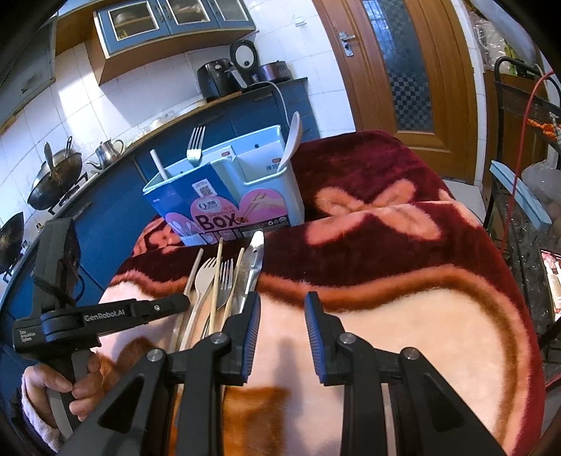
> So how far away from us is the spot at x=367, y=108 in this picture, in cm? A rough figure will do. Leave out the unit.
110
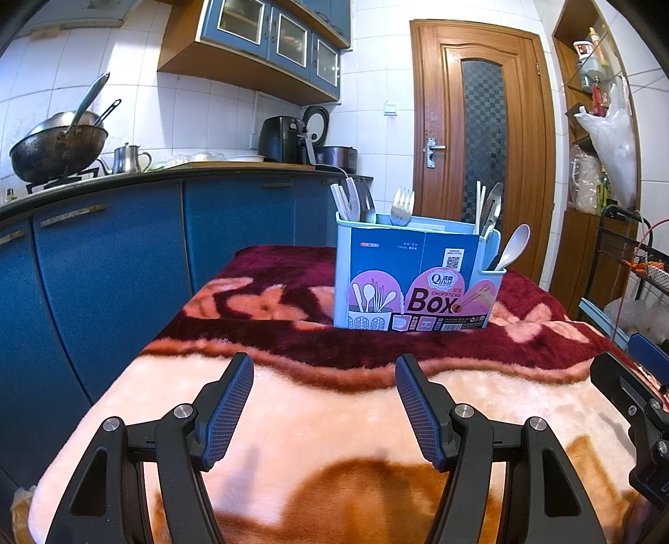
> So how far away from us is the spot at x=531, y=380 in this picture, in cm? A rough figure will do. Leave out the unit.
18
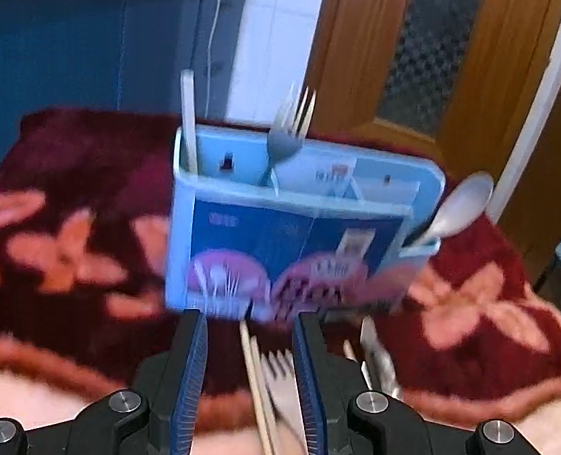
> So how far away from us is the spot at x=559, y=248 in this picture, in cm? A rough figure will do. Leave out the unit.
58
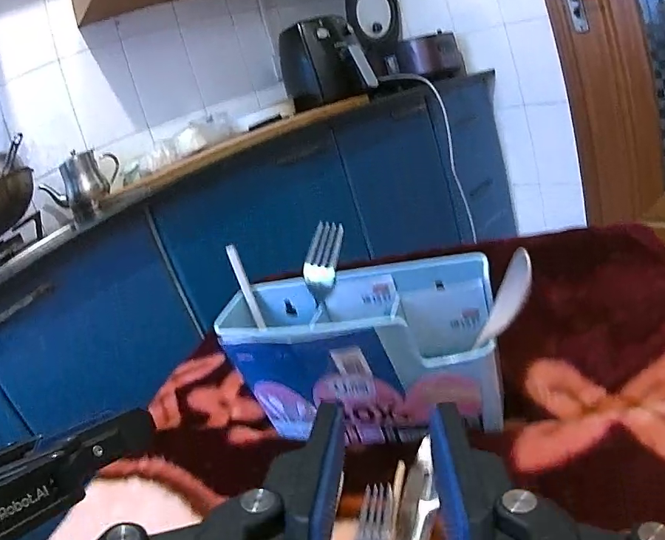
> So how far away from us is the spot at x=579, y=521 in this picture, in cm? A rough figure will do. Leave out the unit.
19
